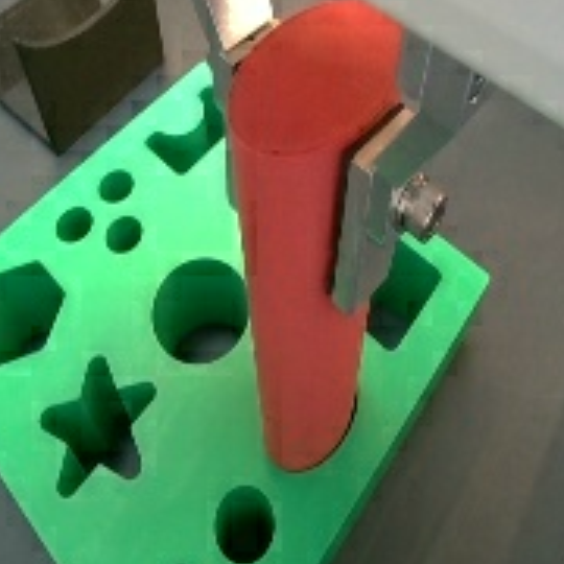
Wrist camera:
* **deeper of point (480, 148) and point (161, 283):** point (480, 148)
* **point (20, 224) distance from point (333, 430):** 8 inches
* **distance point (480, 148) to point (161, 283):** 11 inches
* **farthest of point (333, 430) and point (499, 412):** point (499, 412)
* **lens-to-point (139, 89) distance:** 17 inches
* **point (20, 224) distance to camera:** 11 inches
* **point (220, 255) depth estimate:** 11 inches
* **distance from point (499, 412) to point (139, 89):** 13 inches
